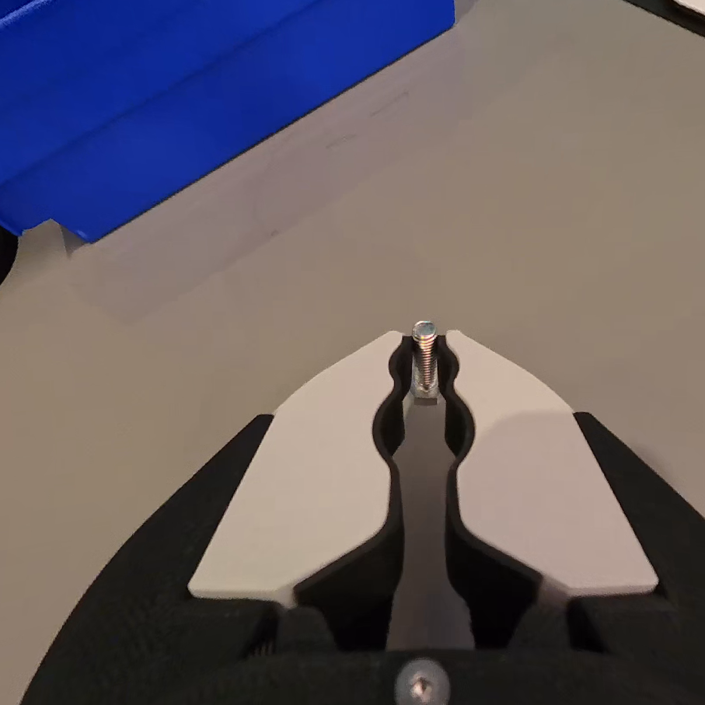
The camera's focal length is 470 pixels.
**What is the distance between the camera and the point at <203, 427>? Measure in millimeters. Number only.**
213

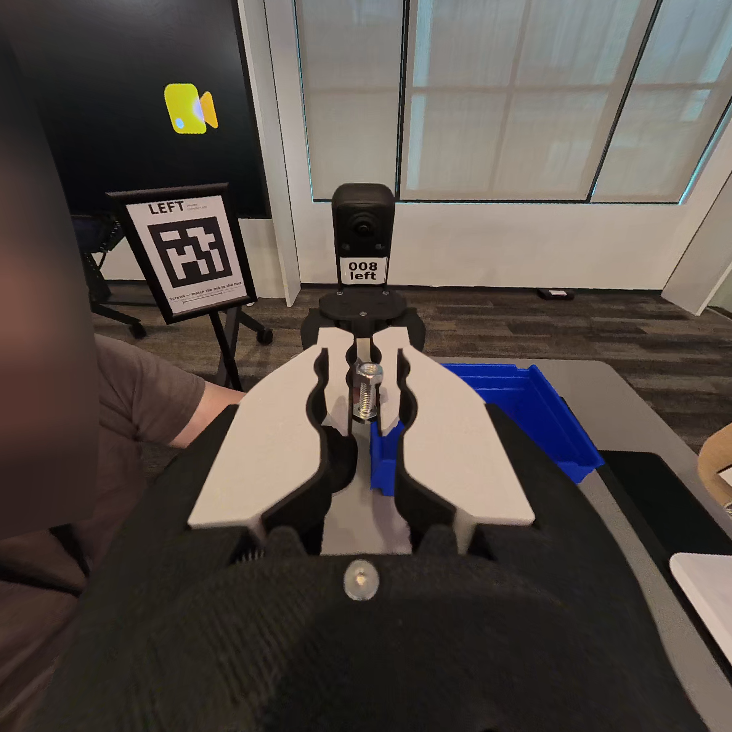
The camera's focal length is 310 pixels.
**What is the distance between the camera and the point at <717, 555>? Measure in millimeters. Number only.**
386

